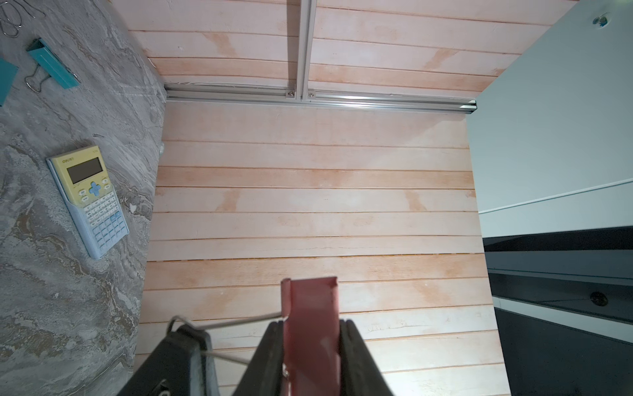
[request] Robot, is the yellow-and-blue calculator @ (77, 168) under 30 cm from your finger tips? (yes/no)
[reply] no
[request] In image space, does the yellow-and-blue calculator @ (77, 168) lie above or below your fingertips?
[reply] above
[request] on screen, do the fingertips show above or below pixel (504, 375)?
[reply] above
